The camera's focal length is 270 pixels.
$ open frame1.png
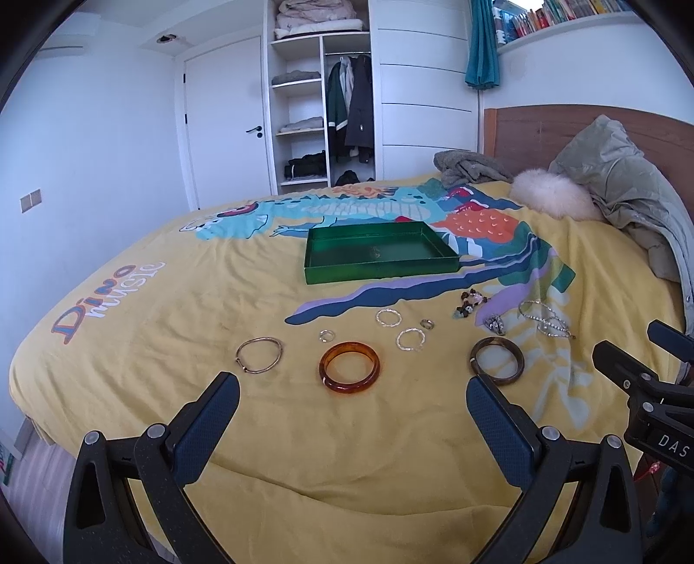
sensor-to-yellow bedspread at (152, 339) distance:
35.1 cm.
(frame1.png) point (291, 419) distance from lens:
26.5 cm.
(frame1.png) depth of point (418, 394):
28.4 cm.
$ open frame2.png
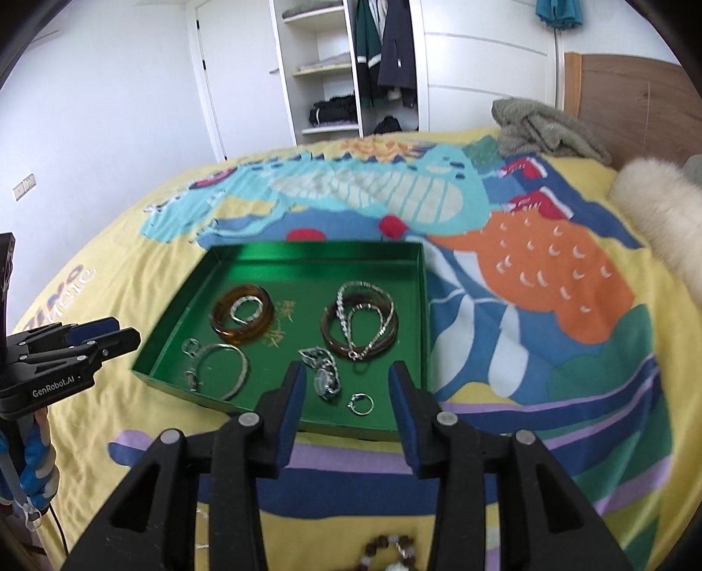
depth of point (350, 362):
24.1 cm.
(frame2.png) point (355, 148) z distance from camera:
78.6 cm.
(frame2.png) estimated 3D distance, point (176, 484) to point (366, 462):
15.8 cm.
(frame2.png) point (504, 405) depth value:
17.5 cm.
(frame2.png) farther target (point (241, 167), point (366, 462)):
Point (241, 167).
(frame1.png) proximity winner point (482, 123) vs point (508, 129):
Point (508, 129).
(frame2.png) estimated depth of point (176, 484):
4.5 cm.
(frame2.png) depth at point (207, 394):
22.2 cm.
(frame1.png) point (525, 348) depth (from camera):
31.1 cm.
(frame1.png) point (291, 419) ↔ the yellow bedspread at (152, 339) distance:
28.9 cm.
